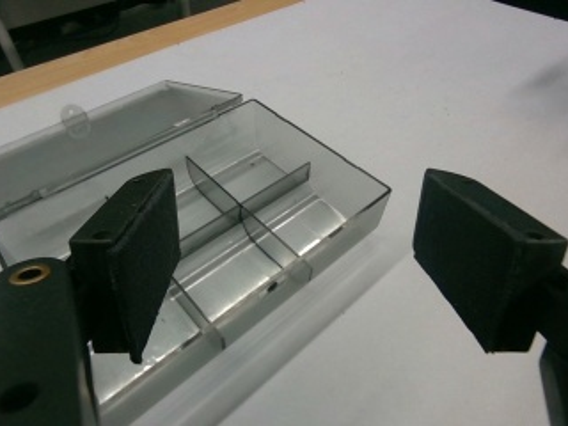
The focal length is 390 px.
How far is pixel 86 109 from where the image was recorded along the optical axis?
1.135 ft

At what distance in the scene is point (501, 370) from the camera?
7.83 inches

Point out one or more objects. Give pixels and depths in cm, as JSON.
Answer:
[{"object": "dividers", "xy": [245, 213], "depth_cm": 23.3}]

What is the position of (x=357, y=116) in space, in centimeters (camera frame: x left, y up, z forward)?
(-6.6, 8.8, 35.2)

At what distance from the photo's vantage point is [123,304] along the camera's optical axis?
0.074m

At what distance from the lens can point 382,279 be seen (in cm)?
23.4

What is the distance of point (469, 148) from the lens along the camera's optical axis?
0.325 metres

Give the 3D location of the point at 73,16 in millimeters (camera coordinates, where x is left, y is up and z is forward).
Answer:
(1003, 935, 1786)

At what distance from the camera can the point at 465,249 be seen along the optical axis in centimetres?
8.7

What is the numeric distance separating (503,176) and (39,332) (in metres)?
0.324

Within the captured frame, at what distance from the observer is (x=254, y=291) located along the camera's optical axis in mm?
176

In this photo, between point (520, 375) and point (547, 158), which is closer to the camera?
point (520, 375)

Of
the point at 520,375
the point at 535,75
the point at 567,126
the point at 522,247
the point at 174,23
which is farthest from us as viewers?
the point at 174,23

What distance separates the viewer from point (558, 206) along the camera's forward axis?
0.281 metres

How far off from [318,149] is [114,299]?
193 mm

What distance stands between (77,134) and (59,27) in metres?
1.885

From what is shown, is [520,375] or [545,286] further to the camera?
[520,375]

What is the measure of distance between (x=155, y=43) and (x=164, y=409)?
43.0 cm
